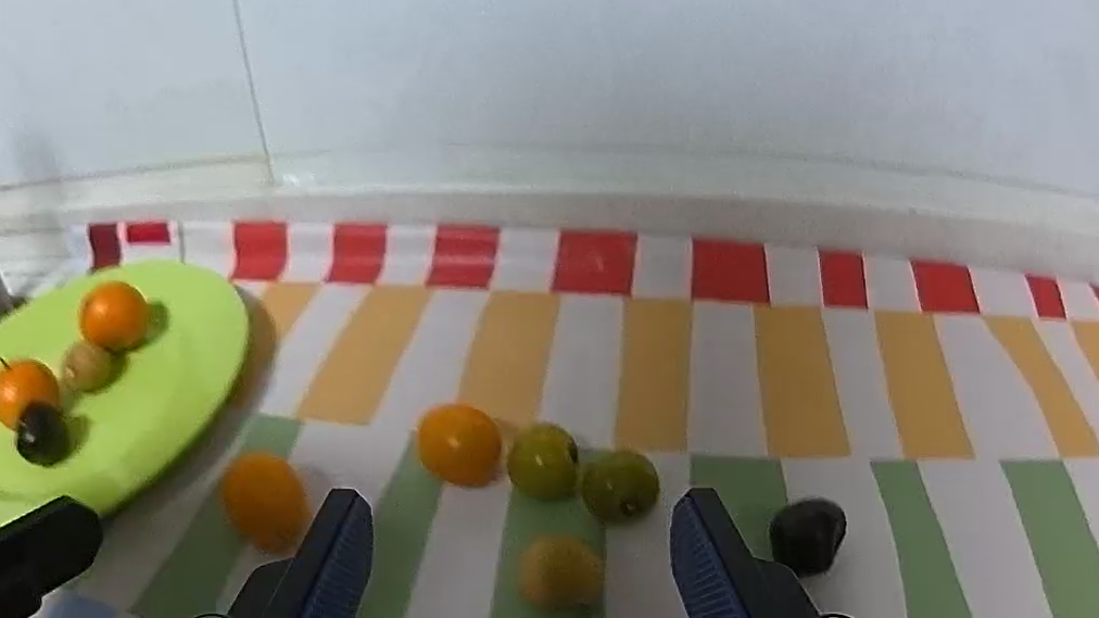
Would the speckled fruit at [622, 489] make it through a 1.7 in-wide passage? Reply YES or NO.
YES.
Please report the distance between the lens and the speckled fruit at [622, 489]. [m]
0.23 m.
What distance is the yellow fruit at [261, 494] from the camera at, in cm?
23 cm.
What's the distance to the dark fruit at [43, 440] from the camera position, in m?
0.25 m.
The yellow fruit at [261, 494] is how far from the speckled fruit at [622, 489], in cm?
13 cm.
